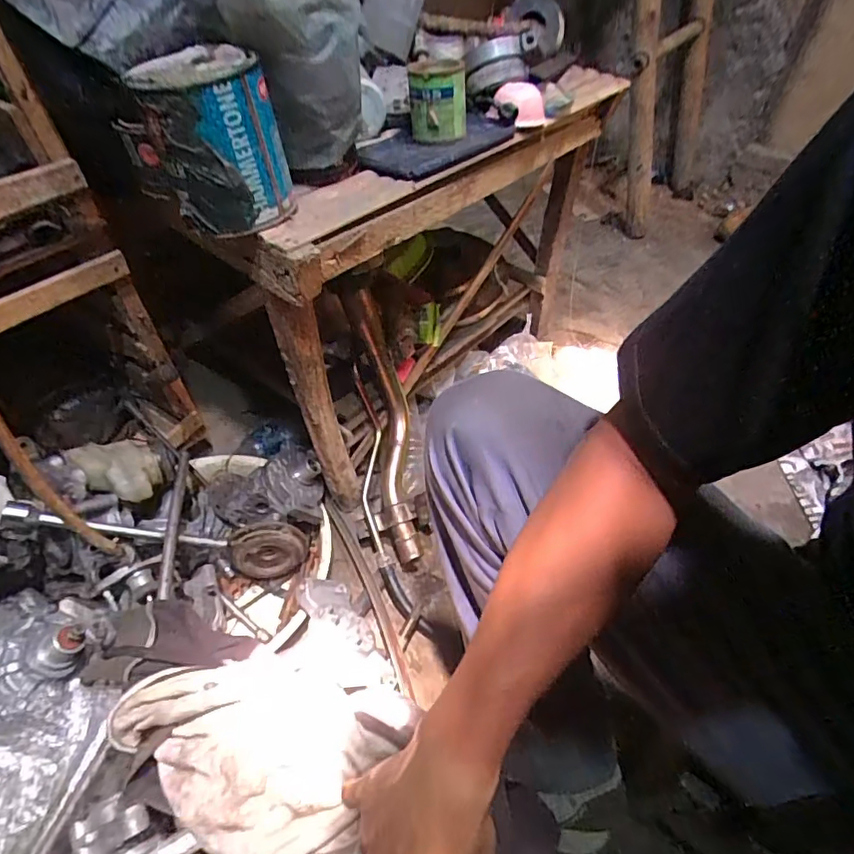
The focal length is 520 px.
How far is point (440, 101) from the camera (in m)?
0.584
